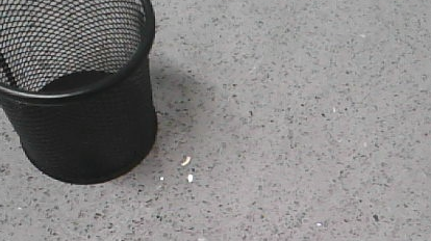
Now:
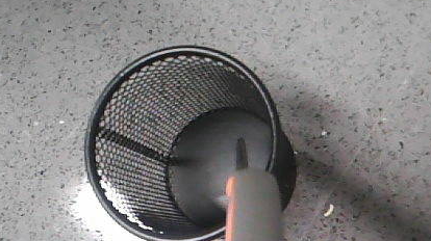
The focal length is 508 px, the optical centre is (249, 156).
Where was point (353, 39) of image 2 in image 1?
[213, 33]
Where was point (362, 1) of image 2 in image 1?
[221, 8]
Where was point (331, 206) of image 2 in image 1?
[188, 158]
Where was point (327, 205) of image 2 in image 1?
[184, 157]
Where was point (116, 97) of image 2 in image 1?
out of view
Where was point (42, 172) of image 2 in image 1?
out of view
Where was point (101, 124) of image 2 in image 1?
out of view
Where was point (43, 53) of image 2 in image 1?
out of view
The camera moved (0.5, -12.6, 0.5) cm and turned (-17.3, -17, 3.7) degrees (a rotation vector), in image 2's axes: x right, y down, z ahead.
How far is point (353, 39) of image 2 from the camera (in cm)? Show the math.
Same point in image 1: (213, 33)
Lens distortion: small
Without the rotation = (213, 33) rotated by (17.3, 17, -3.7) degrees = (358, -157)
Shift in y = -157 - 39 = -196 px
Pixels from centre = -157 - 156 = -313 px
Depth = (focal length · move down - pixels from centre · move ahead) / shift = (508 · (-12.6) - (-313) · 0.5) / (-196) = (-6400.8 - (-156.5)) / (-196) = -6244.3 / (-196) = 31.9 cm
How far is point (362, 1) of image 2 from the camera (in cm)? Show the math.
Same point in image 1: (221, 8)
Lens distortion: small
Without the rotation = (221, 8) rotated by (17.3, 17, -3.7) degrees = (366, -192)
Shift in y = -192 - 1 = -193 px
Pixels from centre = -192 - 156 = -348 px
Depth = (focal length · move down - pixels from centre · move ahead) / shift = (508 · (-12.6) - (-348) · 0.5) / (-193) = (-6400.8 - (-174)) / (-193) = -6226.8 / (-193) = 32.3 cm
